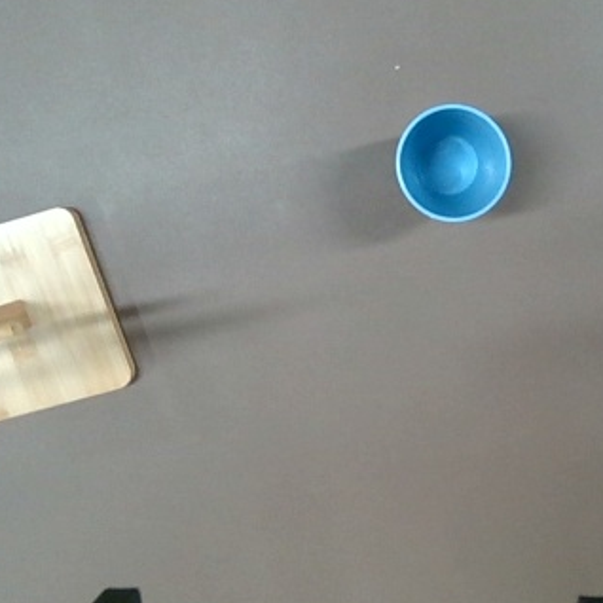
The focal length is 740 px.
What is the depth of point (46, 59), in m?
0.586
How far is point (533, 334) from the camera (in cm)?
64.5
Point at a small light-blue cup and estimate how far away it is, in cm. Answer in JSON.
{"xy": [452, 152], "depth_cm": 59.3}
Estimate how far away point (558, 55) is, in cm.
58.9
